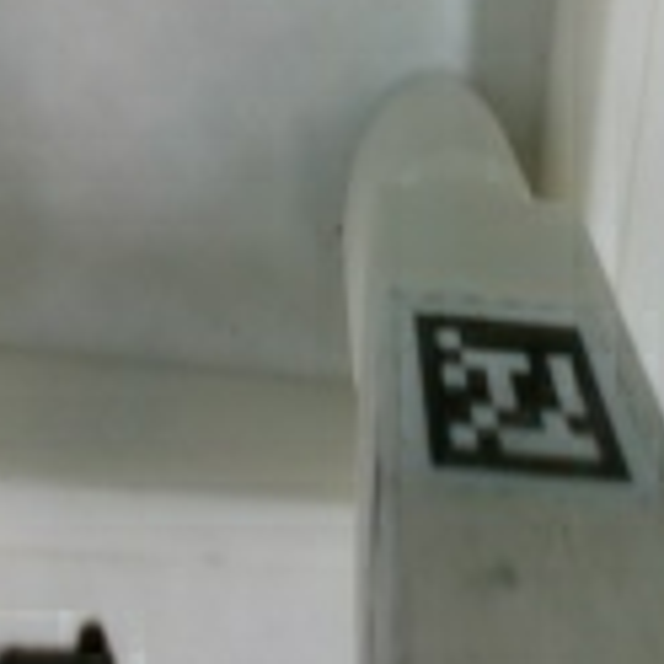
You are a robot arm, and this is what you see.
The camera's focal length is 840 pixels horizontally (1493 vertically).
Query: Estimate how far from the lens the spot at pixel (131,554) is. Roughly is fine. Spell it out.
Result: One hundred thirty-seven millimetres
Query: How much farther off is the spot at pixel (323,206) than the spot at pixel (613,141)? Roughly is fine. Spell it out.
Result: Twenty-eight millimetres
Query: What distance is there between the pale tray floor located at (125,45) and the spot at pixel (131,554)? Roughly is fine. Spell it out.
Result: Forty-eight millimetres
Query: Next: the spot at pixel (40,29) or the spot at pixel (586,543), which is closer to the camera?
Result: The spot at pixel (586,543)
